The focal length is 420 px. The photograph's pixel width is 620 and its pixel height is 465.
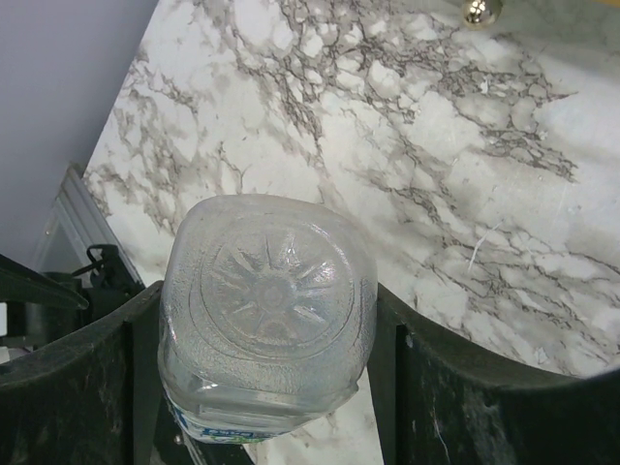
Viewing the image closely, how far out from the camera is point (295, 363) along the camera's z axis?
111 mm

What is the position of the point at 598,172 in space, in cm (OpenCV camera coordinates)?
(18.1, -3.8, 27.3)

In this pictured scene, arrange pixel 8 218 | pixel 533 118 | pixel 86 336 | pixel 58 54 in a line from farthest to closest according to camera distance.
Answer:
pixel 8 218 → pixel 58 54 → pixel 533 118 → pixel 86 336

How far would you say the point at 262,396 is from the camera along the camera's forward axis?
0.110 meters

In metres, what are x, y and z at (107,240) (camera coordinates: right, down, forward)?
(-0.300, 0.012, 0.602)

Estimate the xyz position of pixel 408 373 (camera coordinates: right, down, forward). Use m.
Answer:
(0.021, 0.030, 0.091)

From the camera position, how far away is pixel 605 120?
27.3 centimetres

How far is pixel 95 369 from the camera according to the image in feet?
0.262

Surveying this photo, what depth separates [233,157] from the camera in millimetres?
463

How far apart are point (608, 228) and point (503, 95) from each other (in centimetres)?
11.3

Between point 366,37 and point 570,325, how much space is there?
279mm

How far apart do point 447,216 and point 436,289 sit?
56 millimetres

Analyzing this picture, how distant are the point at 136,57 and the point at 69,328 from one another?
388 millimetres

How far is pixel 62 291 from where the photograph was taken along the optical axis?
195mm

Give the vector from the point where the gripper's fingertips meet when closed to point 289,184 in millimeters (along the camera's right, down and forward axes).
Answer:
(-5, -67, 267)

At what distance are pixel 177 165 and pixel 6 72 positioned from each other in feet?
0.909

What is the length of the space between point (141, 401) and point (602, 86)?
0.316 meters

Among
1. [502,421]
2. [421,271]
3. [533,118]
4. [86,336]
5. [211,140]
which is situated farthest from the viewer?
[211,140]

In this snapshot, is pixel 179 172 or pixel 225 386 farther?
pixel 179 172

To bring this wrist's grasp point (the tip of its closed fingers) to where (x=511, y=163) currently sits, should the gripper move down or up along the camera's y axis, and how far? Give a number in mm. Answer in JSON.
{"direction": "up", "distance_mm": 68}

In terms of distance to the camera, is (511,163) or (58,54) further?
(58,54)

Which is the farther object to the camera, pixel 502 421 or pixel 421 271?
pixel 421 271

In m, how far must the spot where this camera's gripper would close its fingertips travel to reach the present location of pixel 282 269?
0.030

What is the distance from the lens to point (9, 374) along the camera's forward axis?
0.224 feet

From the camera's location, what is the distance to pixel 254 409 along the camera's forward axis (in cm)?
11.2

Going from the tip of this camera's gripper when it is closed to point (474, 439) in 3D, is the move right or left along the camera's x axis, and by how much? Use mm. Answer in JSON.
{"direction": "right", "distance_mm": 39}

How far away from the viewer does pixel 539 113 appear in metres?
0.295
